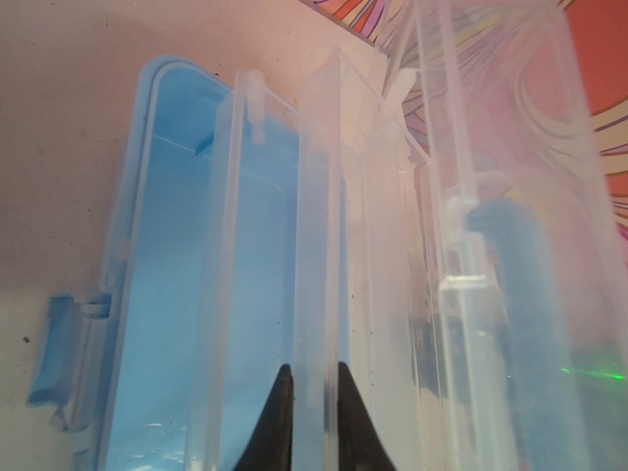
What's the camera depth reading for pixel x=32, y=116 (centimetres)? Digits only. -> 14.7
Is the gap between the camera and pixel x=210, y=84 smaller than 6 cm? -> No
If I'm looking through this camera, how far away is pixel x=106, y=126 (centimetres)? Digits only. -> 17.1
depth from camera for pixel x=601, y=68
Measure in centimetres. Digits only. -> 37.0
Which one's nearer, pixel x=138, y=128 or pixel x=621, y=146? -> pixel x=138, y=128
